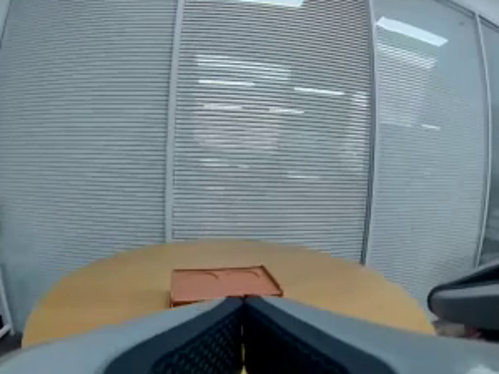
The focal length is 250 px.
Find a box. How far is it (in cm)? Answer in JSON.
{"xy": [223, 286], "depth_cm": 54.4}
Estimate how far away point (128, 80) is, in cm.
115.3
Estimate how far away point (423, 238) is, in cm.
143.1
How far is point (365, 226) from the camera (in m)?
1.363
